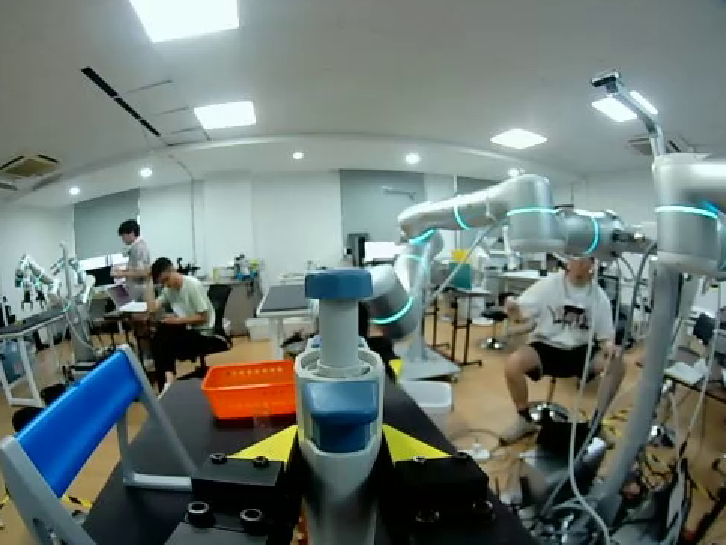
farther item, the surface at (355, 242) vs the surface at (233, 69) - the surface at (355, 242)
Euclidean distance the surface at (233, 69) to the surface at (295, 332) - 2.73 m
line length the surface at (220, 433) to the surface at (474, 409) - 1.97 m
